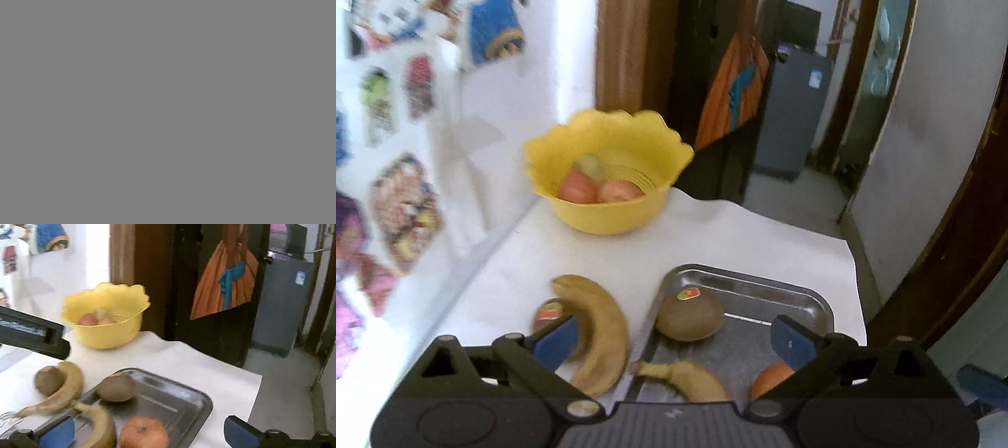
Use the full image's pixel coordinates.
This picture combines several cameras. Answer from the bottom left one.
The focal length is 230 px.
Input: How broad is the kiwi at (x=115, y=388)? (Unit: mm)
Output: Roughly 49 millimetres
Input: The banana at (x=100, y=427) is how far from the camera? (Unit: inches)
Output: Roughly 12.5 inches
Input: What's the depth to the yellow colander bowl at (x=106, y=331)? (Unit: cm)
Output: Roughly 47.7 centimetres
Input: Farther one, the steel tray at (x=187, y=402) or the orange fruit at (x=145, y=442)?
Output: The steel tray
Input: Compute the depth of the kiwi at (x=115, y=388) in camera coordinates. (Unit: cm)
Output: Roughly 37.9 centimetres
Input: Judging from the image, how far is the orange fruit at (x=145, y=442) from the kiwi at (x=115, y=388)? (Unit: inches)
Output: Roughly 5.1 inches
